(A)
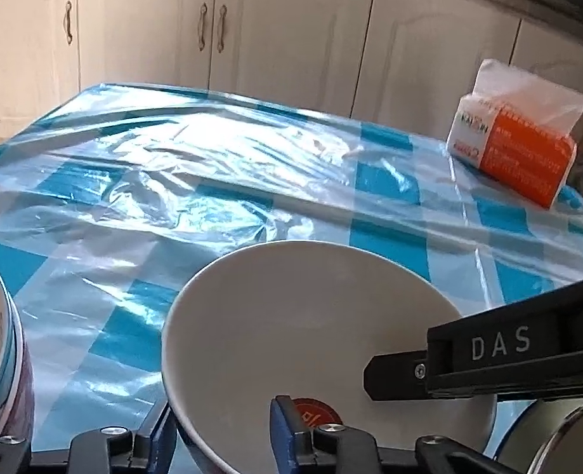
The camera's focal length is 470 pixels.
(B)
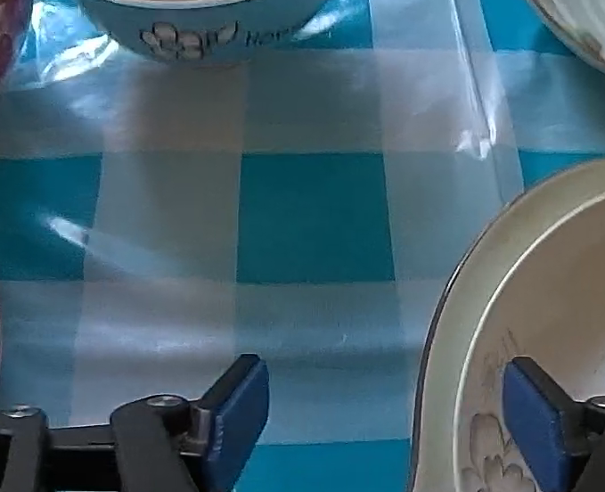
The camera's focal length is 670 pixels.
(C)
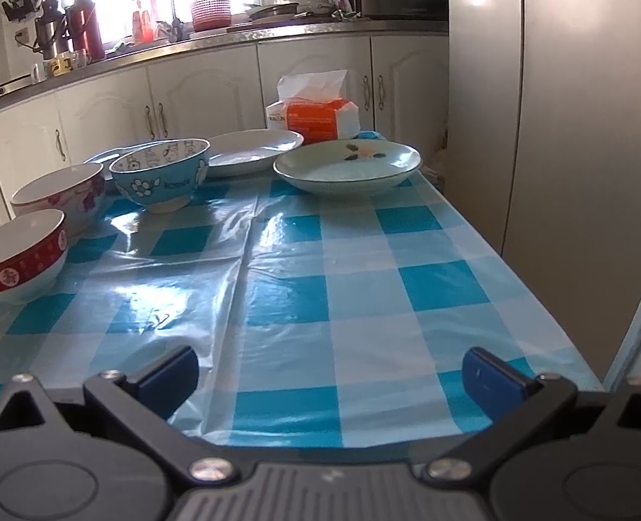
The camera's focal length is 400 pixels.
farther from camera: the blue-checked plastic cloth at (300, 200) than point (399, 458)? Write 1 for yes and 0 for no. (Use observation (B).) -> 1
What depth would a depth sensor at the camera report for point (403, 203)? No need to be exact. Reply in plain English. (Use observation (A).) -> About 33 cm.
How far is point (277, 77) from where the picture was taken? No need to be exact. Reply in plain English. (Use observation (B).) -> Roughly 28 cm.
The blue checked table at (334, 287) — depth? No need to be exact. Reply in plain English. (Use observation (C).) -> I'd estimate 28 cm.
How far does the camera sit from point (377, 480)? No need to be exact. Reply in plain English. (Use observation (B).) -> It's about 20 cm away.
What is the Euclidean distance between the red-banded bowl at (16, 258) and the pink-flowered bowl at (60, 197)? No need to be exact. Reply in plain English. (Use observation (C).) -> approx 13 cm
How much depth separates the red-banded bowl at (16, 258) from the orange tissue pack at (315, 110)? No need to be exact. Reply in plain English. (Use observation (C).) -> Roughly 32 cm farther from the camera.
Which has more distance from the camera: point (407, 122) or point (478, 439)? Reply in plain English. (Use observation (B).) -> It's point (407, 122).
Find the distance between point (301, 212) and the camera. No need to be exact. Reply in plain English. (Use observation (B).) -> That's 24 cm.
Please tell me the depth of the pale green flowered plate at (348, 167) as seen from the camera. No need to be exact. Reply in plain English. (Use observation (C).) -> Maybe 48 cm.
